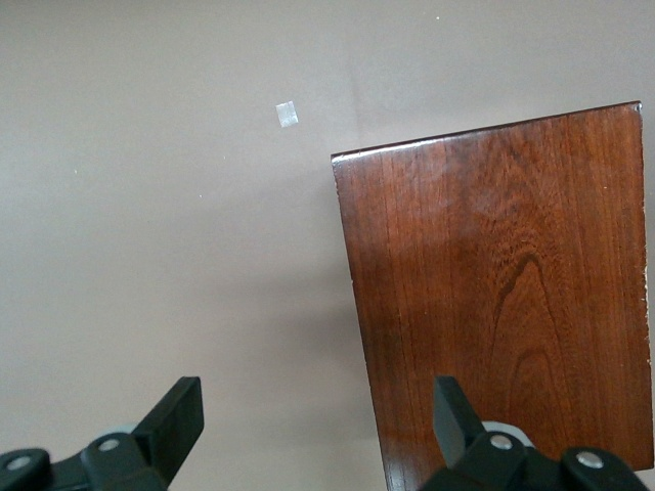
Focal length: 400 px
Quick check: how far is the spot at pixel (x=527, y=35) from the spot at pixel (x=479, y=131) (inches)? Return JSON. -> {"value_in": 10.7}
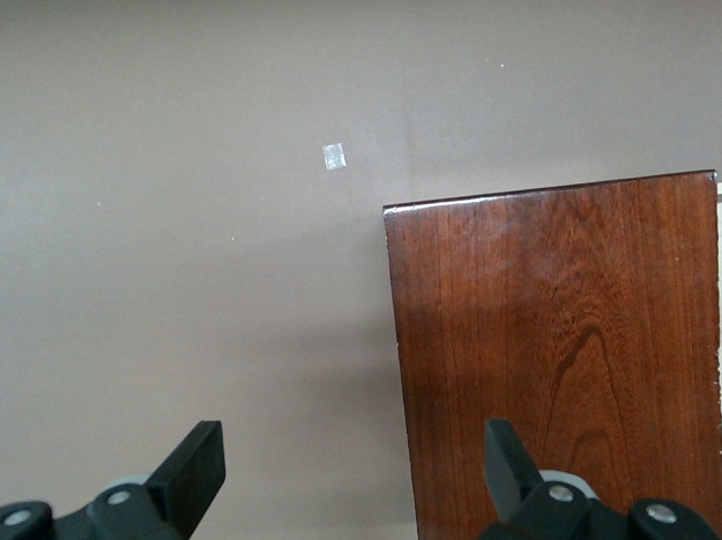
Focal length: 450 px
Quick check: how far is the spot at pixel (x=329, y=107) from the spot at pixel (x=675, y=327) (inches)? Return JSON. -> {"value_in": 16.8}
